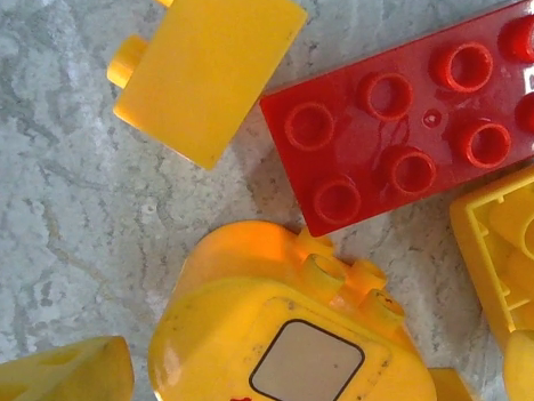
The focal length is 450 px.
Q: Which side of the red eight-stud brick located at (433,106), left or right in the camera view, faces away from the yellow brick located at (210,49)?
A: right
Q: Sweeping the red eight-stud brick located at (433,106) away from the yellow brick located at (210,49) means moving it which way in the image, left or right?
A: right
